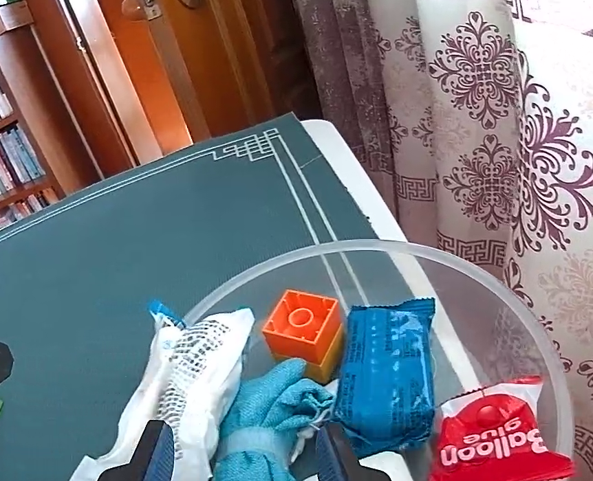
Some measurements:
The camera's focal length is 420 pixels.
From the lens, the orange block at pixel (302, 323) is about 9 inches away.
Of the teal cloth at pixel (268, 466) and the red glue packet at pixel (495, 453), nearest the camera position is the red glue packet.
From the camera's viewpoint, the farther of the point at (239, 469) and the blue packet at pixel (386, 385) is the blue packet at pixel (386, 385).
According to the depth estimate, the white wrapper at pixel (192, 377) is 7 inches from the camera.
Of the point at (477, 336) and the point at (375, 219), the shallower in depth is the point at (477, 336).
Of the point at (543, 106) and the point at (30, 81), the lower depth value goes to the point at (543, 106).
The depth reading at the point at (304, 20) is 30 inches.
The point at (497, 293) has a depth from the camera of 9 inches.
